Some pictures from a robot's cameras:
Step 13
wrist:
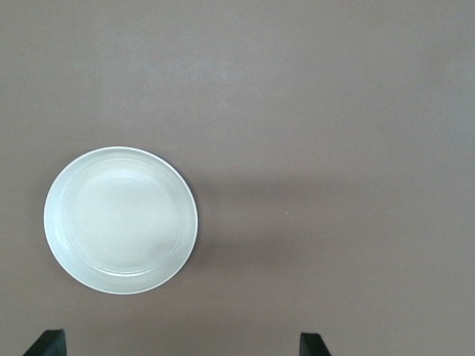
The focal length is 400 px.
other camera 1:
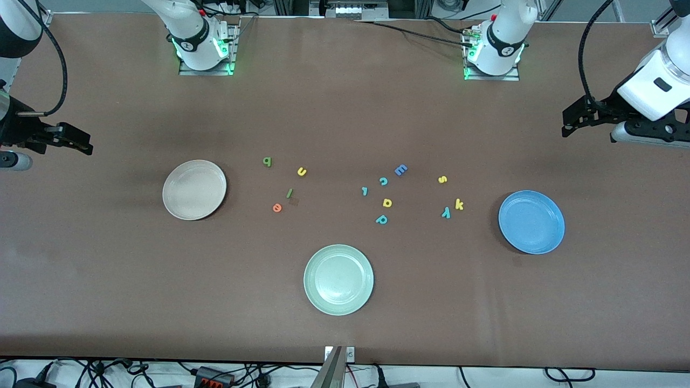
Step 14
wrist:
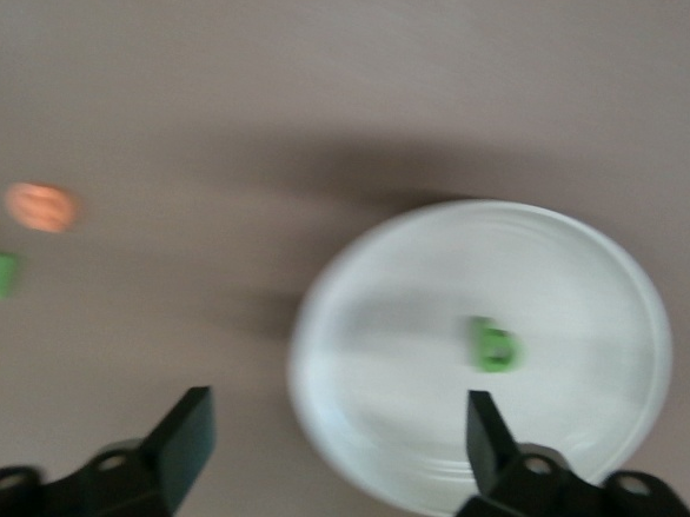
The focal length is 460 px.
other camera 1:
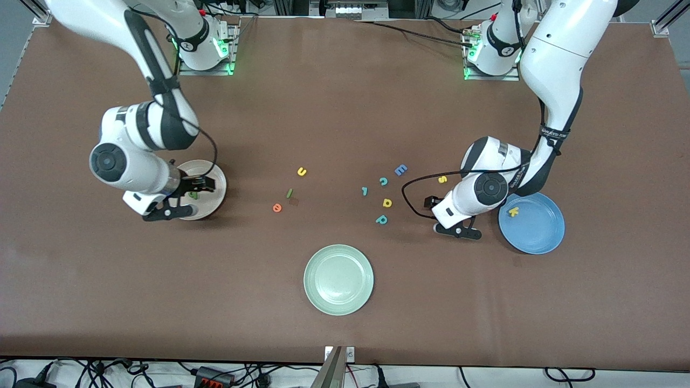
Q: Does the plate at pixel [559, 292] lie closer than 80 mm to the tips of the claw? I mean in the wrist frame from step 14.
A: no
